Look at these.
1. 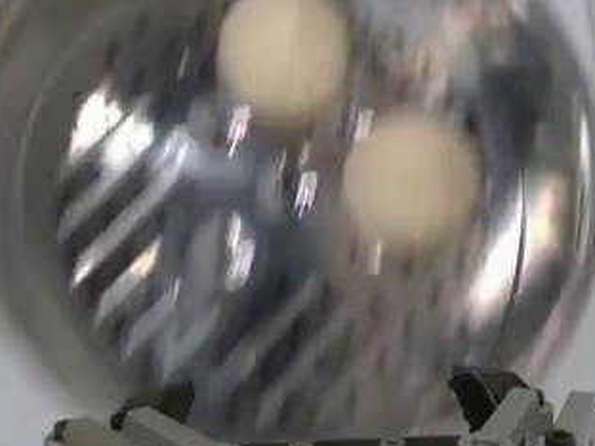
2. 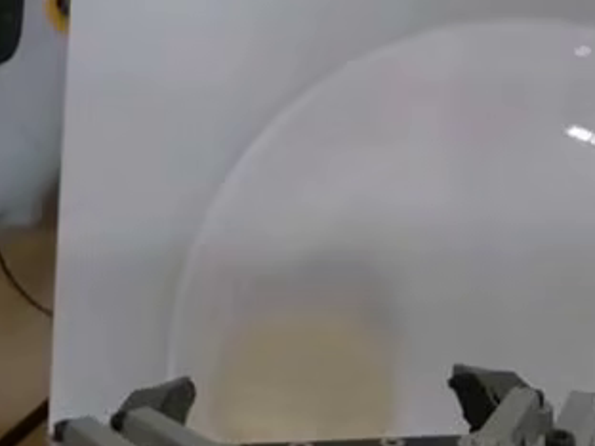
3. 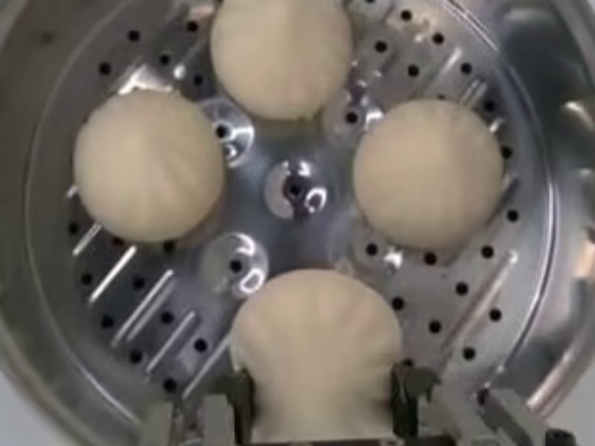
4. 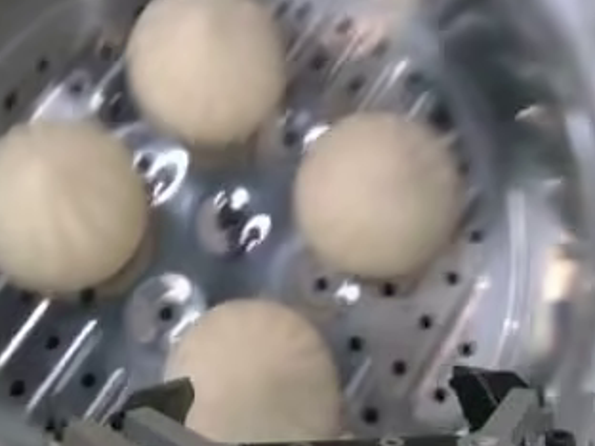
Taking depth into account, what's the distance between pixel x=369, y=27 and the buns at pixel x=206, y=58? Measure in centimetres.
roughly 10.2 cm

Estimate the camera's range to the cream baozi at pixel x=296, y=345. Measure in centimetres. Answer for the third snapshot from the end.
Looks like 29.9 cm.

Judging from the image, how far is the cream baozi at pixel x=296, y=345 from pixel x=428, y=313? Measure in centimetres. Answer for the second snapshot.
Roughly 6.5 cm in a straight line.

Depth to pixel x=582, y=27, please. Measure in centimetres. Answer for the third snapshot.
29.6 cm.

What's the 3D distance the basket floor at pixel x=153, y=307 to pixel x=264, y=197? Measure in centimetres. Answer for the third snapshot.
roughly 8.3 cm

